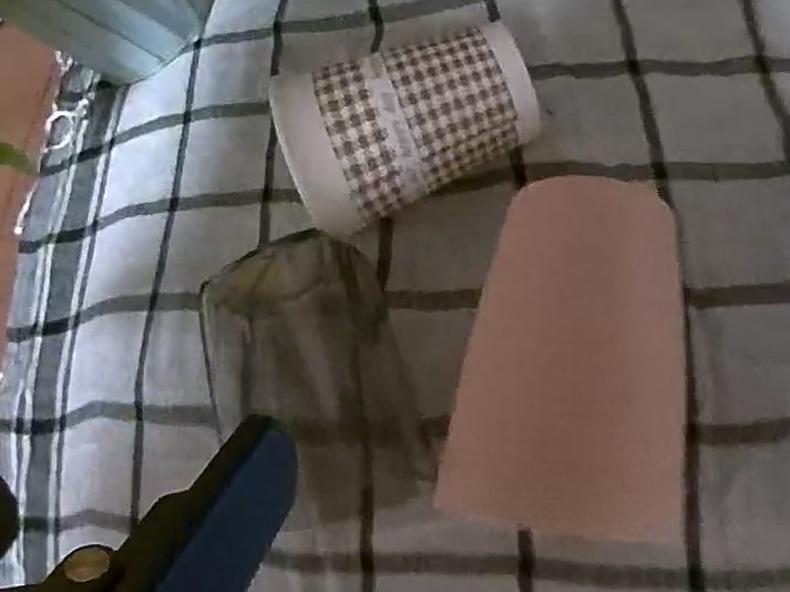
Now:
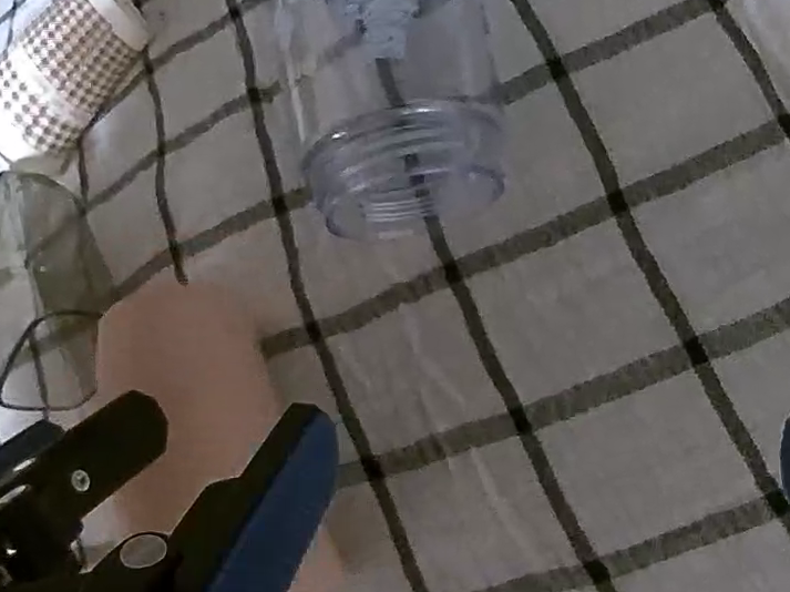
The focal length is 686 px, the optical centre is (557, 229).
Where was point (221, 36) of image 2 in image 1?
[638, 188]
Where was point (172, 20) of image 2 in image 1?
[564, 129]
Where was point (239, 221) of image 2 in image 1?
hidden
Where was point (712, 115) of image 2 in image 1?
out of view
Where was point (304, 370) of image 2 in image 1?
out of view
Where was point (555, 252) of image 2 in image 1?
out of view
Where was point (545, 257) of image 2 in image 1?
out of view
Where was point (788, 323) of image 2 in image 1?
out of view
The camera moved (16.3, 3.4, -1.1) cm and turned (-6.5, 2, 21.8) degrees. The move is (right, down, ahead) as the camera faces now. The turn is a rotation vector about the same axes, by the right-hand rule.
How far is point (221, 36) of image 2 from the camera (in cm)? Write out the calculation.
Same point in image 1: (638, 188)
Lens distortion: too large to triangulate
Depth ~ 27.7 cm
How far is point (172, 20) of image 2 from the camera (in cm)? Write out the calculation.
Same point in image 1: (564, 129)
Lens distortion: too large to triangulate
Depth ~ 29.0 cm
